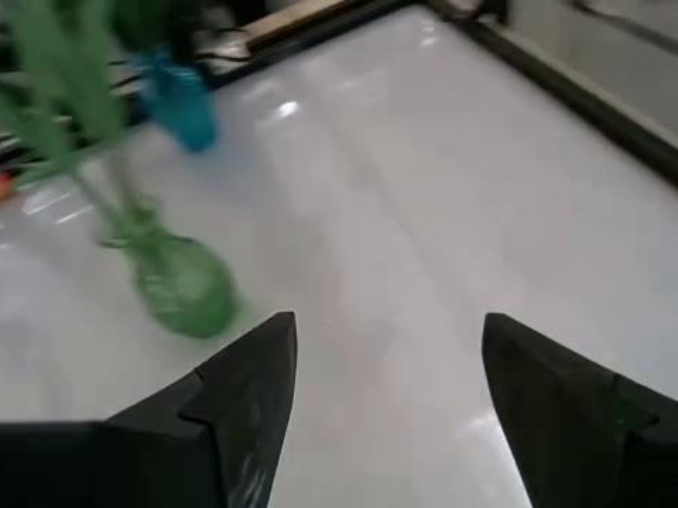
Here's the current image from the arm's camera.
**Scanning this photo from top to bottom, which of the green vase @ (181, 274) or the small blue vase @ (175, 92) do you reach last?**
The green vase

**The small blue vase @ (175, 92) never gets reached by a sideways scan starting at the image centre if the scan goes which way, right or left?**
Right

